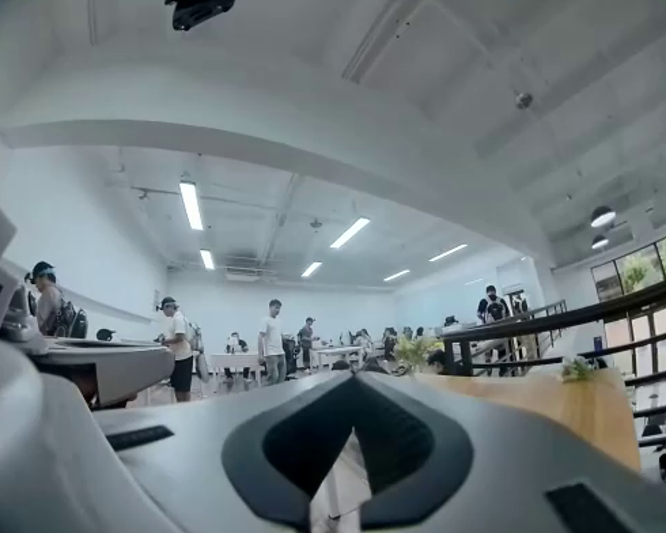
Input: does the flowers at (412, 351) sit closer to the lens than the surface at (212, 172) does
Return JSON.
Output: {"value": true}
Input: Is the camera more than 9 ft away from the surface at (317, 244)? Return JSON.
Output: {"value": true}
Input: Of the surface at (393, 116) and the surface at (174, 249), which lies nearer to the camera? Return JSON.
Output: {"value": "surface at (393, 116)"}
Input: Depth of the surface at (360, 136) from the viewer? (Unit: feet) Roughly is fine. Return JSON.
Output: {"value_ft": 5}
